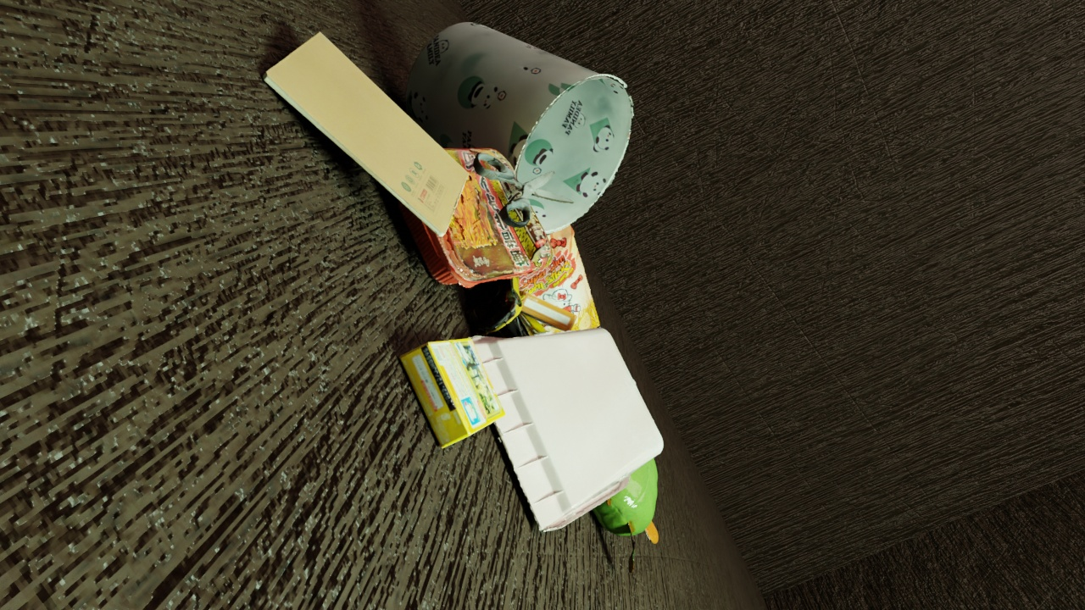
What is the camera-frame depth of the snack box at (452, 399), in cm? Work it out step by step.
Edges: (432, 341), (474, 434)
Physical size across the view ≈ 9.4 cm
Size in pixels = √((474 - 432)² + (434 - 341)²) = 102 px
Focal length ≈ 780 px
Distance = focal length · physical size / size in pixels = 780 · 9.4 / 102 = 71.9 cm
